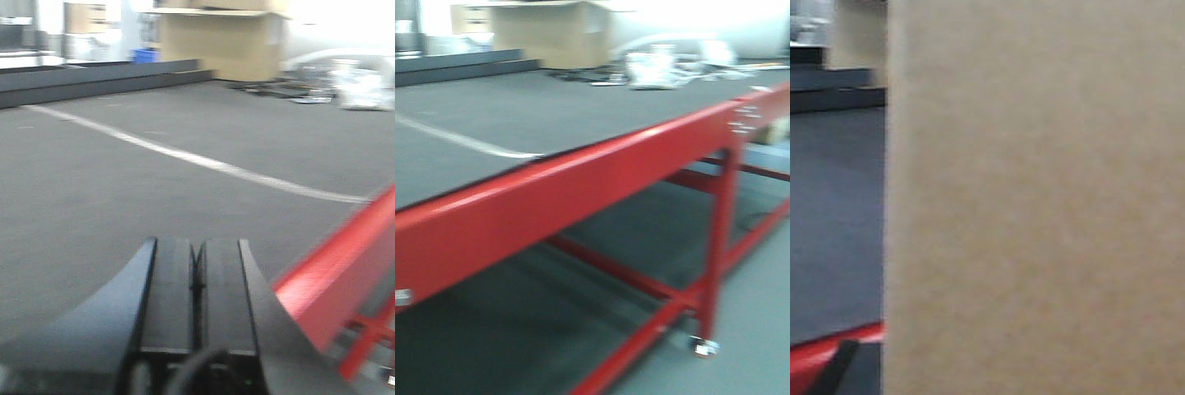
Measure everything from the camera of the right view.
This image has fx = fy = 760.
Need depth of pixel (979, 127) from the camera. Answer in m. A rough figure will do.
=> Approx. 0.11 m
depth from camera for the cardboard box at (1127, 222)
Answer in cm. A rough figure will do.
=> Approx. 11 cm
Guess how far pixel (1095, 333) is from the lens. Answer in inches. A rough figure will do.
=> Approx. 4 in
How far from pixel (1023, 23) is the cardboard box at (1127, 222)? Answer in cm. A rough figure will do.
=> Approx. 3 cm
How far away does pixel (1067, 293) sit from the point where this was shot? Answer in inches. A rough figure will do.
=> Approx. 4 in
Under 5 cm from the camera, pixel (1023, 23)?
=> No
